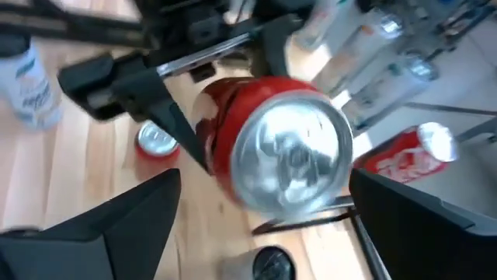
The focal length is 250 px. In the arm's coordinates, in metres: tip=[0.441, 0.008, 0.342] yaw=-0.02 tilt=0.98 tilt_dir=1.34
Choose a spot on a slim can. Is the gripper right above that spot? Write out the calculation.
Slim can: pixel (25, 85)
Going straight down, the gripper lands at: (271, 180)
Gap right in the image: about -0.243 m
Gap up in the image: about 0.187 m
Image right, in the arm's axes = (cos(yaw), sin(yaw)) = (cos(-0.02), sin(-0.02)) = (1.000, -0.020)
Image up, in the arm's axes = (-sin(yaw), cos(yaw)) = (0.020, 1.000)
Move = gap right * image right + gap up * image up = -0.243 * (1.000, -0.020) + 0.187 * (0.020, 1.000) = (-0.239, 0.192) m
Target = tip + move = (0.441, 0.008) + (-0.239, 0.192) = (0.202, 0.200) m
Length of the move = sqrt((-0.239)^2 + 0.192^2) = 0.307 m
Lined up (within 0.02 m)? 0.307 >= 0.02, so no
